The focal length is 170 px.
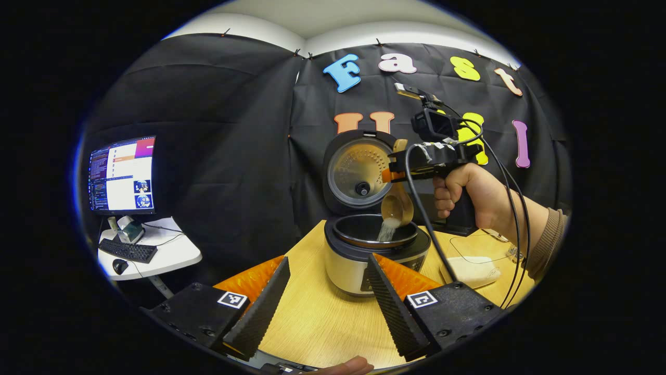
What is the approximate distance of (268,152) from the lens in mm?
805

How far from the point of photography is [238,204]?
28.47 inches

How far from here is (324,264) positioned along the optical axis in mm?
410

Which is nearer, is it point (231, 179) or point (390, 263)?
point (390, 263)

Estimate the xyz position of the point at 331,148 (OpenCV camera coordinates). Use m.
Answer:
(-0.002, -0.106, 0.372)

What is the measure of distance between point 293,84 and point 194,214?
102.2cm

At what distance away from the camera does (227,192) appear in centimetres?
68.2

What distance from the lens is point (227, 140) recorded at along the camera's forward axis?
2.133 ft

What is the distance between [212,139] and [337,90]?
2.428ft

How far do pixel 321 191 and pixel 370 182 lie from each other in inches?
18.12

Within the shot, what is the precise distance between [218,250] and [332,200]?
703mm

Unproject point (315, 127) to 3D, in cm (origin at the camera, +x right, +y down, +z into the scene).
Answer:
(-9.1, -37.8, 83.5)

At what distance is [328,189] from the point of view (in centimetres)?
41.0

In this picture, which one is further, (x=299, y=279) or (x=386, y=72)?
(x=386, y=72)

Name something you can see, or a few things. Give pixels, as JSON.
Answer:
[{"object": "wooden spoon", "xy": [397, 207]}, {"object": "bench", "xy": [317, 317]}, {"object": "open rice cooker", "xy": [375, 250]}]

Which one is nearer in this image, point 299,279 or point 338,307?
point 338,307

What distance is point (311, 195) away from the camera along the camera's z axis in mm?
893

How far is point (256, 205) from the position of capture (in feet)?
2.578
